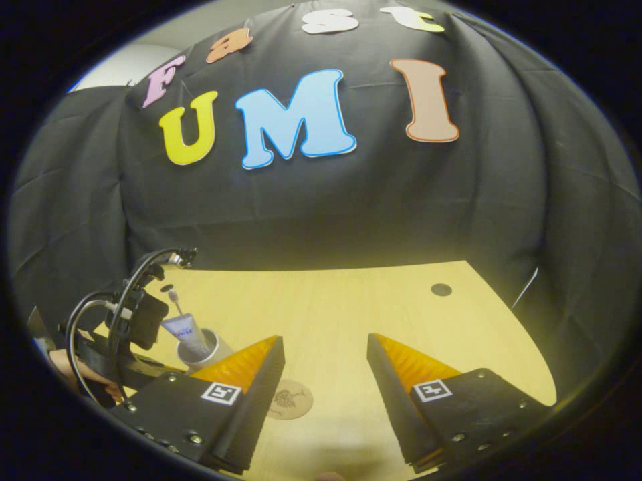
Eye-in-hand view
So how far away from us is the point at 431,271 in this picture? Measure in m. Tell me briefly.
I'd estimate 0.539 metres.
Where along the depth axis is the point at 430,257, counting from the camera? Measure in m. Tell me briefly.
Roughly 0.571 metres.
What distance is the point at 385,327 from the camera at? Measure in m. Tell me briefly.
Depth: 0.376 metres.
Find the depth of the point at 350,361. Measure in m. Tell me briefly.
Maybe 0.308 metres.
